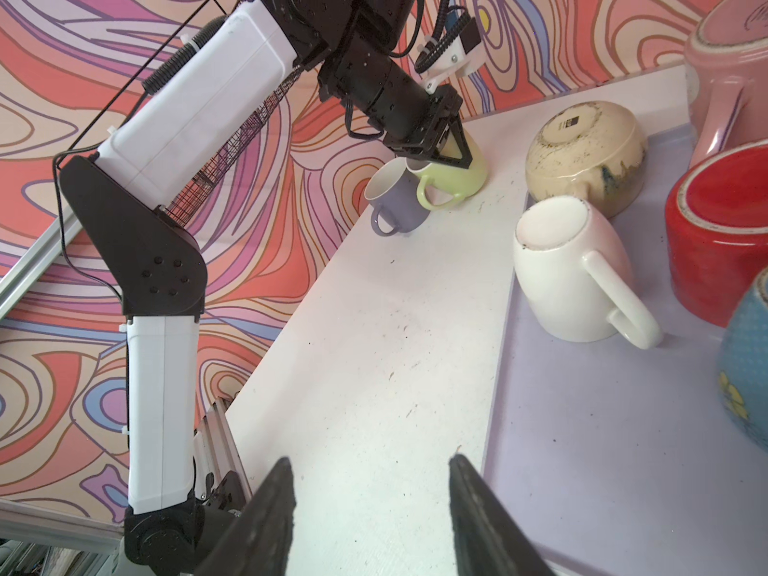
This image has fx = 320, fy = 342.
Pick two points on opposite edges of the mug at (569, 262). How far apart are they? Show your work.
True span: about 11.8 cm
Edge pixels: (542, 200), (604, 338)
Span in pixels = sqrt((604 - 542)^2 + (338 - 200)^2) = 151 px
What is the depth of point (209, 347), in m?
0.66
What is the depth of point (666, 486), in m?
0.20
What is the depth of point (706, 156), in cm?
23.2
